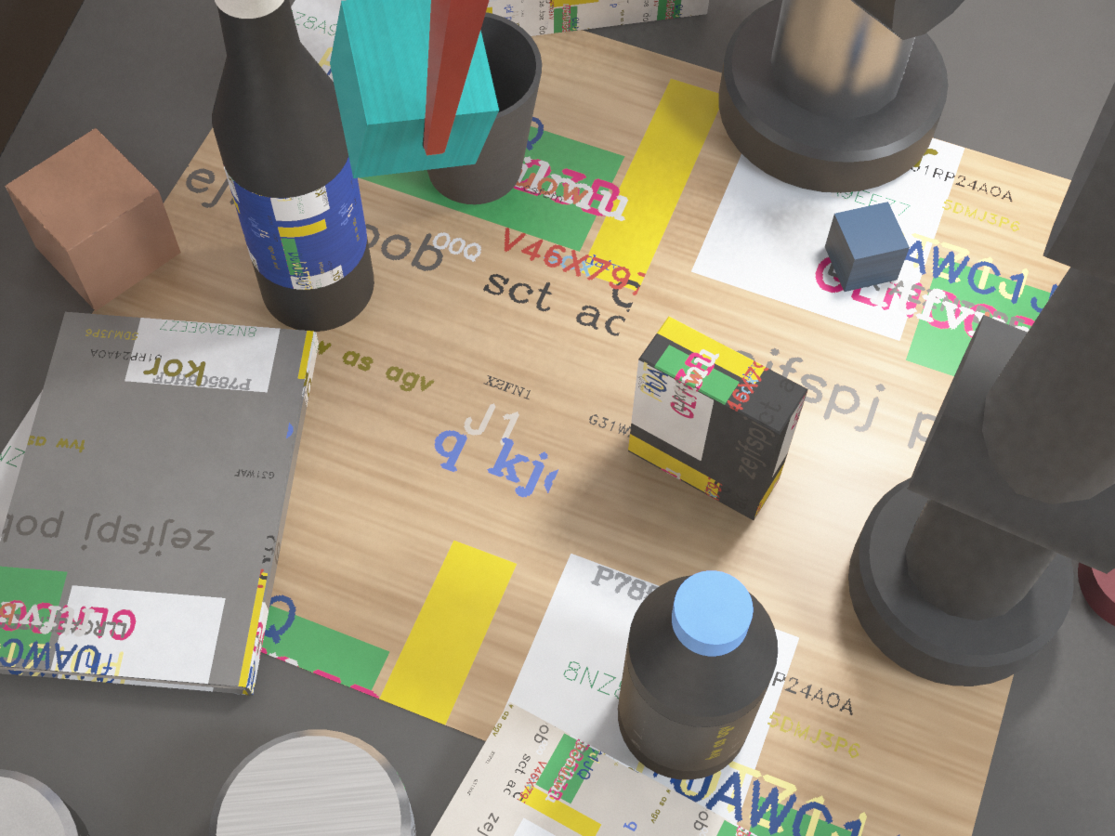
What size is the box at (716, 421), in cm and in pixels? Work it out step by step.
True size: about 7.7 cm
Opposite edges: (636, 379), (785, 457)
Size in the image = sqrt((785 - 636)^2 + (457 - 379)^2) = 168 px
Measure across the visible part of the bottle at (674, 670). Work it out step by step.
True size: about 5.7 cm
Opposite edges: (624, 662), (767, 687)
Size in the image = sqrt((767 - 624)^2 + (687 - 662)^2) = 145 px
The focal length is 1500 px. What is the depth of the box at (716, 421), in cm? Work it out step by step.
Distance from the camera = focal length * true size / size in the image = 1500 * 7.7 / 168 = 68.8 cm
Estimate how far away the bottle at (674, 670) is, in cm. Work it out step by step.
Distance from the camera = focal length * true size / size in the image = 1500 * 5.7 / 145 = 59.0 cm
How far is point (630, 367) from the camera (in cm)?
77.7
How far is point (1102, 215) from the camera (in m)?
0.300
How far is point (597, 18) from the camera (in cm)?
88.0
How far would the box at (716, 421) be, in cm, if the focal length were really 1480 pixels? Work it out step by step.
Distance from the camera = focal length * true size / size in the image = 1480 * 7.7 / 168 = 67.8 cm
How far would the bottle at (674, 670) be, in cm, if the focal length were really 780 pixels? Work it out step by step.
Distance from the camera = focal length * true size / size in the image = 780 * 5.7 / 145 = 30.7 cm
